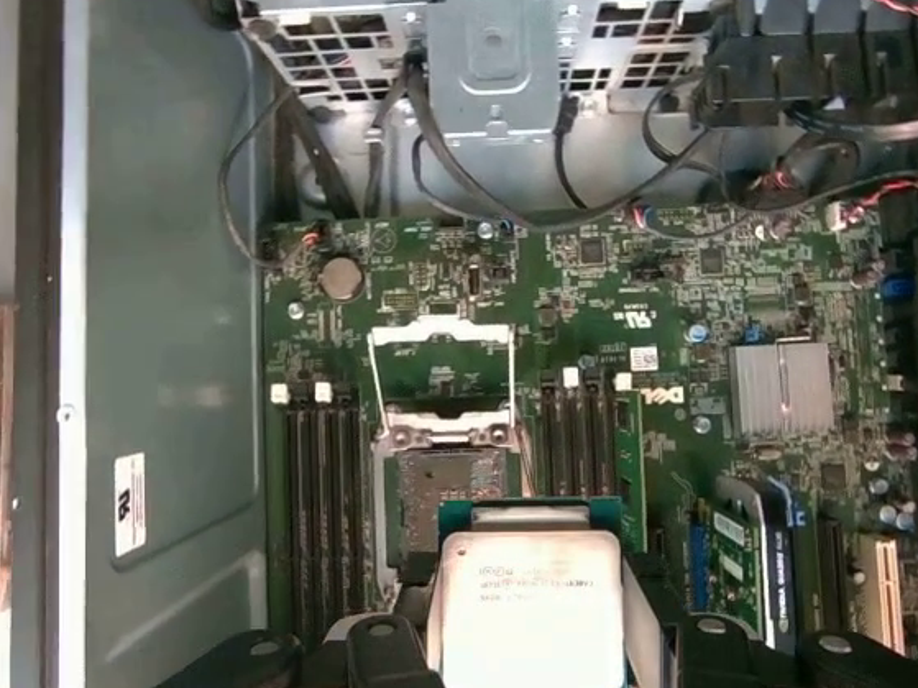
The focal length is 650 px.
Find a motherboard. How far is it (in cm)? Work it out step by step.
Location: (693, 375)
Edges: (266, 440), (912, 440)
Apparent size = 912 - 266 = 646 px
Actual size ~ 30.7 cm
Distance from the camera = focal length * actual size / apparent size = 650 * 30.7 / 646 = 30.9 cm
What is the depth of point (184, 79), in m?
0.256
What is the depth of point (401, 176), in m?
0.340
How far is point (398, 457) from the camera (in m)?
0.311
